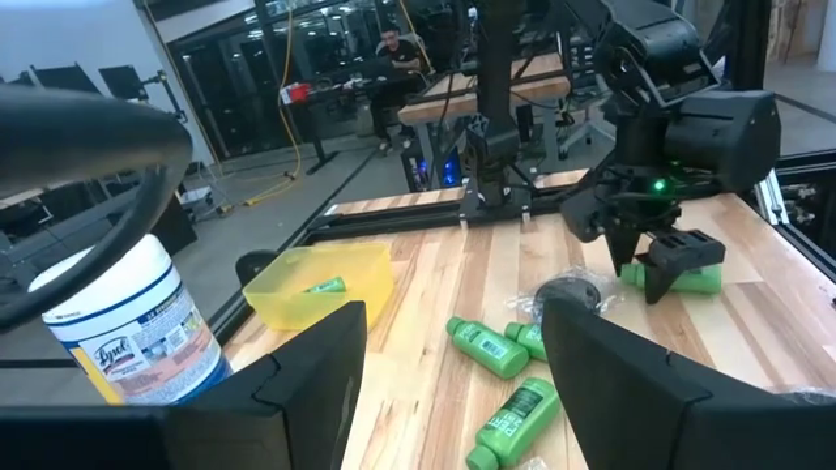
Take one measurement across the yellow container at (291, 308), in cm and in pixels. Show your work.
True size ≈ 20.4 cm
Edge pixels: (246, 286), (392, 286)
Size in pixels = 392 - 246 = 146 px
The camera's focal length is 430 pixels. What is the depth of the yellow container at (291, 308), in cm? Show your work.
Distance from the camera = focal length · true size / size in pixels = 430 · 20.4 / 146 = 60.1 cm
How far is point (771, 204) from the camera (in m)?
0.557
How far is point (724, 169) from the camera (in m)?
0.337
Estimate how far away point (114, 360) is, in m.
0.366
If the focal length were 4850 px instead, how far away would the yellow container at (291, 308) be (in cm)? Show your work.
Distance from the camera = focal length · true size / size in pixels = 4850 · 20.4 / 146 = 677.7 cm
